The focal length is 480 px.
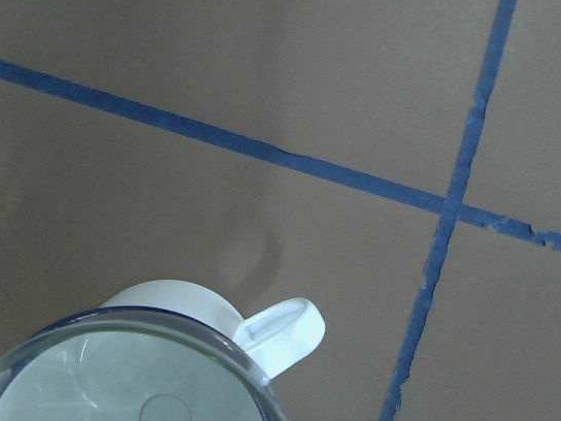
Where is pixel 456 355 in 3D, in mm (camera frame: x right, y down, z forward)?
(98, 81, 272)

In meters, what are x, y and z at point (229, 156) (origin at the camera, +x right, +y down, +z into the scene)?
(-0.028, -0.029, 0.258)

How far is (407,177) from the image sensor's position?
266 mm

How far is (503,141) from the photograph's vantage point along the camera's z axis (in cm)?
26.9

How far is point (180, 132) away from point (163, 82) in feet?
0.093

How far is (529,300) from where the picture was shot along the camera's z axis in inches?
10.80

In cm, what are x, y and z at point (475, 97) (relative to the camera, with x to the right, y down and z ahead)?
(10.8, -6.2, 26.7)

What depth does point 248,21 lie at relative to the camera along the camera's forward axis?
25.5 centimetres

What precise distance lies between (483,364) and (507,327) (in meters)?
0.025

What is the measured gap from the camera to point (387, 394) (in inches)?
10.62

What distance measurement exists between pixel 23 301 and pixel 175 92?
5.47 inches

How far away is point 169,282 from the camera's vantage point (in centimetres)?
25.4

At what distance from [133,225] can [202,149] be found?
5.5 cm

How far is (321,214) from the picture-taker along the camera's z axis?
0.862ft

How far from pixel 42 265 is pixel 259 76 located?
6.07 inches

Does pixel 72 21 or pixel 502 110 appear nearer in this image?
pixel 72 21

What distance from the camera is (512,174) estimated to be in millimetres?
270

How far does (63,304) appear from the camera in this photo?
0.254 meters
